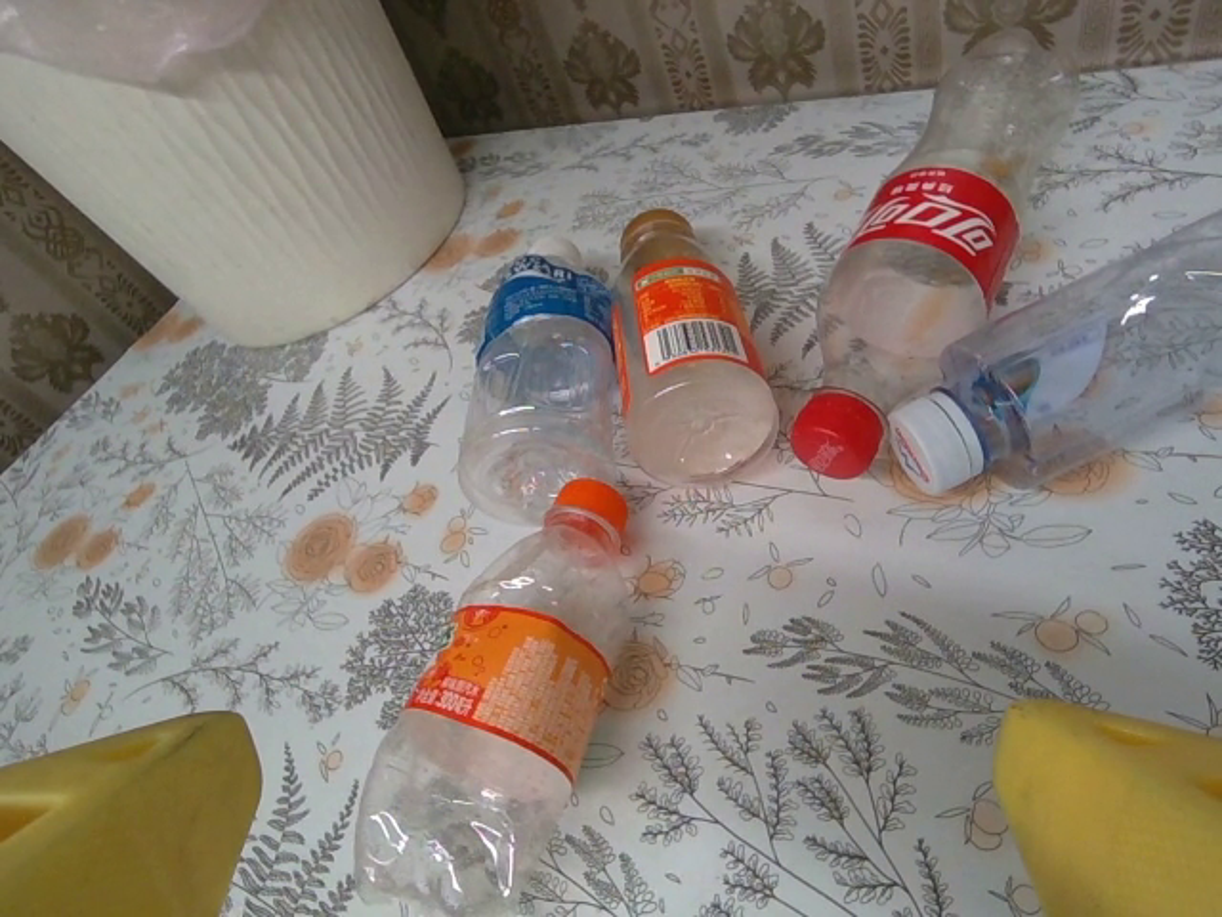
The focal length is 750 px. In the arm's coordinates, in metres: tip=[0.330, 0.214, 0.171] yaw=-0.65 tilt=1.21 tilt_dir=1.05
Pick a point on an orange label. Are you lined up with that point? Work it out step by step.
Orange label: at (516, 677)
Where the gripper would land if it went straight down: below the image
Gap right in the image: about -0.070 m
Gap up in the image: about 0.070 m
Image right, in the arm's axes = (cos(yaw), sin(yaw)) = (cos(-0.65), sin(-0.65)) = (0.796, -0.605)
Image up, in the arm's axes = (-sin(yaw), cos(yaw)) = (0.605, 0.796)
Move = gap right * image right + gap up * image up = -0.070 * (0.796, -0.605) + 0.070 * (0.605, 0.796) = (-0.013, 0.098) m
Goal = tip + move = (0.330, 0.214) + (-0.013, 0.098) = (0.317, 0.312) m
Distance to move = sqrt((-0.013)^2 + 0.098^2) = 0.099 m
Lined up (within 0.02 m)? 0.099 >= 0.02, so no
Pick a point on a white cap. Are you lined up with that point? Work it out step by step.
White cap: at (936, 444)
Where the gripper would land if it went straight down: below the image
Gap right in the image: about 0.070 m
Gap up in the image: about 0.129 m
Image right, in the arm's axes = (cos(yaw), sin(yaw)) = (cos(-0.65), sin(-0.65)) = (0.796, -0.605)
Image up, in the arm's axes = (-sin(yaw), cos(yaw)) = (0.605, 0.796)
Move = gap right * image right + gap up * image up = 0.070 * (0.796, -0.605) + 0.129 * (0.605, 0.796) = (0.134, 0.060) m
Goal = tip + move = (0.330, 0.214) + (0.134, 0.060) = (0.464, 0.274) m
Distance to move = sqrt(0.134^2 + 0.060^2) = 0.147 m
Lined up (within 0.02 m)? 0.147 >= 0.02, so no
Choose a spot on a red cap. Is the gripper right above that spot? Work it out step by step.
Red cap: at (837, 430)
Where the gripper would land if it went straight down: below the image
Gap right in the image: about 0.041 m
Gap up in the image: about 0.141 m
Image right, in the arm's axes = (cos(yaw), sin(yaw)) = (cos(-0.65), sin(-0.65)) = (0.796, -0.605)
Image up, in the arm's axes = (-sin(yaw), cos(yaw)) = (0.605, 0.796)
Move = gap right * image right + gap up * image up = 0.041 * (0.796, -0.605) + 0.141 * (0.605, 0.796) = (0.118, 0.087) m
Goal = tip + move = (0.330, 0.214) + (0.118, 0.087) = (0.448, 0.301) m
Distance to move = sqrt(0.118^2 + 0.087^2) = 0.147 m
Lined up (within 0.02 m)? 0.147 >= 0.02, so no
